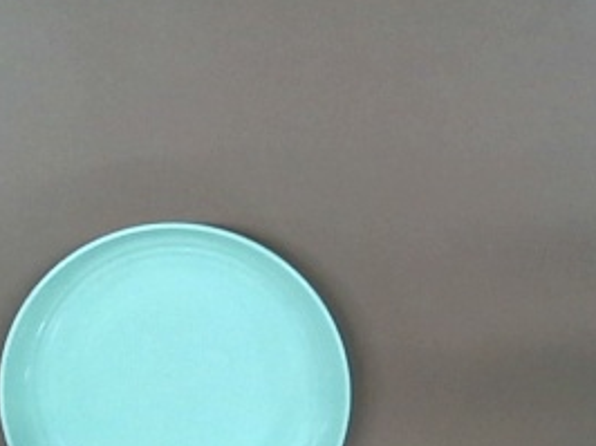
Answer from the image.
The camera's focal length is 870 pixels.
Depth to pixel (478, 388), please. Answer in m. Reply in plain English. Close to 0.516m.
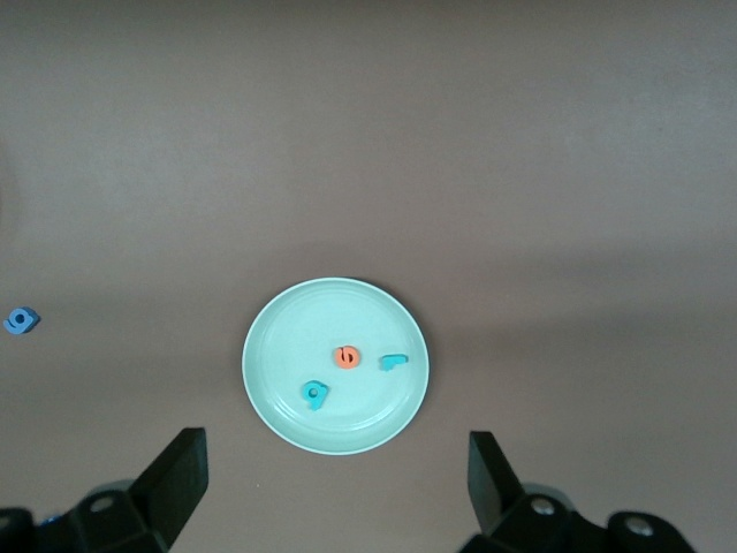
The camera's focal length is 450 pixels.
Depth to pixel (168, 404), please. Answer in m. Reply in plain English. Close to 0.516m.
